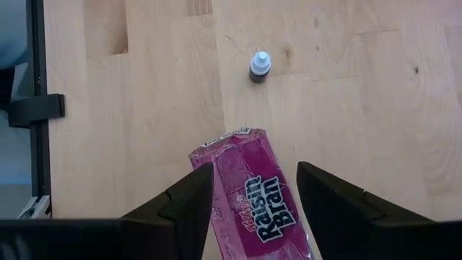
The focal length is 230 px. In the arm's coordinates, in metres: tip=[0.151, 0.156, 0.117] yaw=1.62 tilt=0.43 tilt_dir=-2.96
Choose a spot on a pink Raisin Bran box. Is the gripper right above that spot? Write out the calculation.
Pink Raisin Bran box: at (248, 202)
Going straight down, the gripper lands at: (254, 168)
Gap right in the image ~ -0.003 m
Gap up in the image ~ -0.017 m
Image right, in the arm's axes = (cos(yaw), sin(yaw)) = (cos(1.62), sin(1.62)) = (-0.049, 0.999)
Image up, in the arm's axes = (-sin(yaw), cos(yaw)) = (-0.999, -0.049)
Move = gap right * image right + gap up * image up = -0.003 * (-0.049, 0.999) + (-0.017) * (-0.999, -0.049) = (0.017, -0.002) m
New position = tip + move = (0.151, 0.156) + (0.017, -0.002) = (0.168, 0.154) m
Length of the move = sqrt(0.017**2 + (-0.002)**2) = 0.017 m
Lined up (within 0.02 m)? 0.017 < 0.02, so yes
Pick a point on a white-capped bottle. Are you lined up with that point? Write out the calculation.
White-capped bottle: at (259, 65)
Going straight down, the gripper lands at: (254, 168)
Gap right in the image ~ 0.008 m
Gap up in the image ~ 0.083 m
Image right, in the arm's axes = (cos(yaw), sin(yaw)) = (cos(1.62), sin(1.62)) = (-0.049, 0.999)
Image up, in the arm's axes = (-sin(yaw), cos(yaw)) = (-0.999, -0.049)
Move = gap right * image right + gap up * image up = 0.008 * (-0.049, 0.999) + 0.083 * (-0.999, -0.049) = (-0.083, 0.004) m
New position = tip + move = (0.151, 0.156) + (-0.083, 0.004) = (0.068, 0.160) m
Length of the move = sqrt((-0.083)**2 + 0.004**2) = 0.083 m
Lined up (within 0.02 m)? 0.083 >= 0.02, so no
